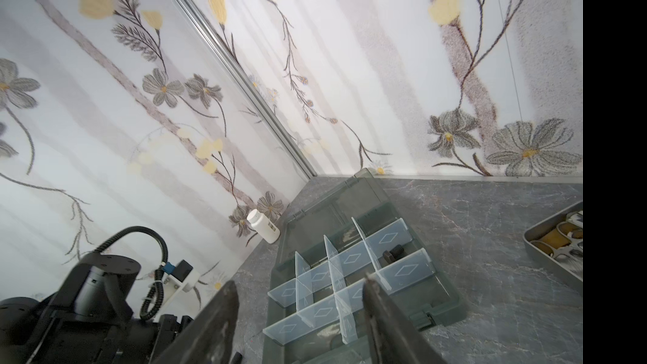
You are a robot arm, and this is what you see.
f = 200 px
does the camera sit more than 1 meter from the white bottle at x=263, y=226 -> no
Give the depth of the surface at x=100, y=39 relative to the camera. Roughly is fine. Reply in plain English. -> Depth: 0.52 meters.
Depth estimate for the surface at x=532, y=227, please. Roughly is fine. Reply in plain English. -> Somewhere near 0.25 meters.
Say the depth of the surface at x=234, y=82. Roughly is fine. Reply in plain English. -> 0.69 meters from the camera.
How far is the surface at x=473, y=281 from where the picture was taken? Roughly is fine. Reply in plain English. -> 0.27 meters, roughly.
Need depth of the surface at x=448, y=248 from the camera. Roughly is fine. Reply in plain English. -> The surface at x=448, y=248 sits about 0.32 meters away.
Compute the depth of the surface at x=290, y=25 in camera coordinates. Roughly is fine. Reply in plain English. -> Close to 0.46 meters.
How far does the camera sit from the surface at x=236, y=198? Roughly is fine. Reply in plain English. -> Around 0.70 meters.
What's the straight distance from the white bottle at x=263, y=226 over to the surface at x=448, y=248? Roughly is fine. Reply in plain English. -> Approximately 0.45 meters.
